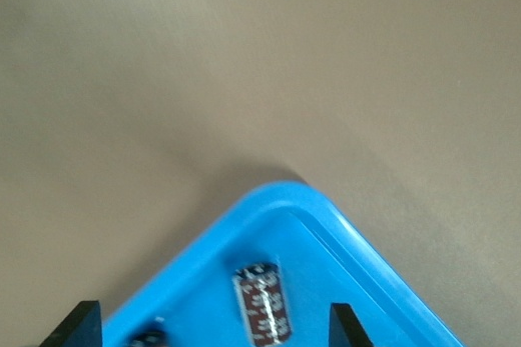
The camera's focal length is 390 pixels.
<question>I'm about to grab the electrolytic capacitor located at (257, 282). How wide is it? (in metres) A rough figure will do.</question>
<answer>Approximately 0.03 metres.</answer>
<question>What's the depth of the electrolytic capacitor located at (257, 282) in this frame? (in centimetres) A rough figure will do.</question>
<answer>Approximately 23 centimetres.</answer>
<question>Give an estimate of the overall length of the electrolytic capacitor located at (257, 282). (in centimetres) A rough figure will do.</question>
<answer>Approximately 5 centimetres.</answer>
